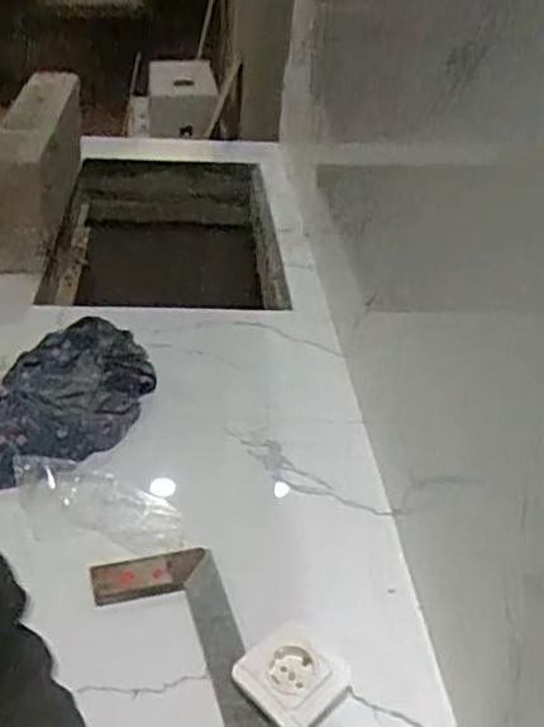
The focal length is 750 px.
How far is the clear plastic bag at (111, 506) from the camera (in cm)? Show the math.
Edge pixels: (18, 493), (183, 521)
True size ≈ 18.5 cm
Size in the image = √((183 - 18)² + (521 - 493)²) = 167 px
Distance from the camera = focal length · true size / size in the image = 750 · 18.5 / 167 = 83.1 cm
